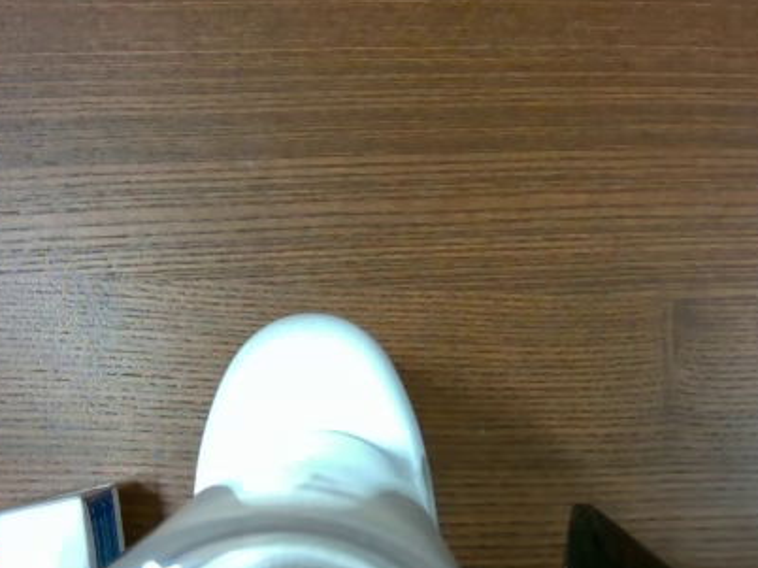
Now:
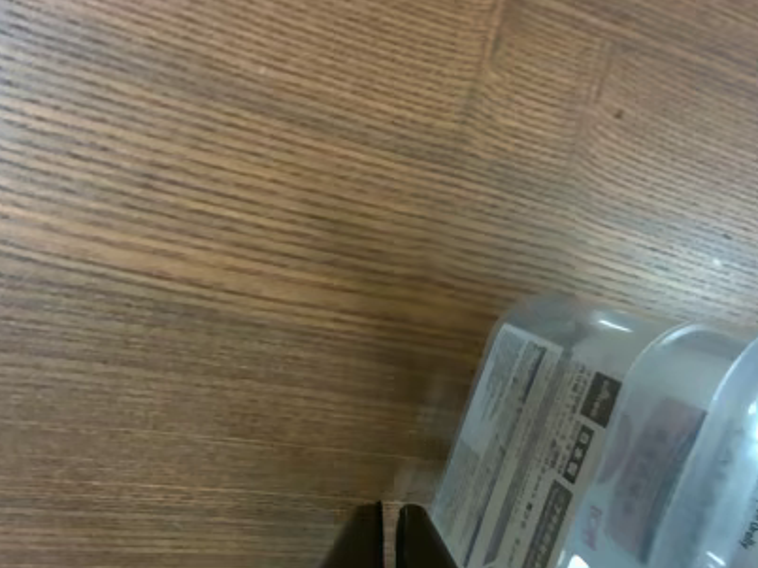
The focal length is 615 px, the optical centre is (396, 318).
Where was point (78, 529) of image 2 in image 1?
out of view
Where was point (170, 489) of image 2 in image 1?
out of view
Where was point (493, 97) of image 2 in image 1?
[688, 390]
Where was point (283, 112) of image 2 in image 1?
[507, 461]
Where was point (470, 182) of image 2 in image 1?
[690, 473]
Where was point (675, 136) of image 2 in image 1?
out of view
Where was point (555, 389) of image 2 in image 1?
out of view
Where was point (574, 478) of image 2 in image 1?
out of view
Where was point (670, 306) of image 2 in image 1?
out of view
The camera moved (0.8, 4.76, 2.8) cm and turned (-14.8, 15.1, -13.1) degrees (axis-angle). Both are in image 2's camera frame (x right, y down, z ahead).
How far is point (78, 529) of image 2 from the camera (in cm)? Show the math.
Match in image 1: out of view, so can't triangulate
Depth by eye ~ 15.8 cm
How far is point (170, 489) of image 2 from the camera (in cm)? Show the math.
Match in image 1: out of view, so can't triangulate
Depth by eye ~ 16.3 cm
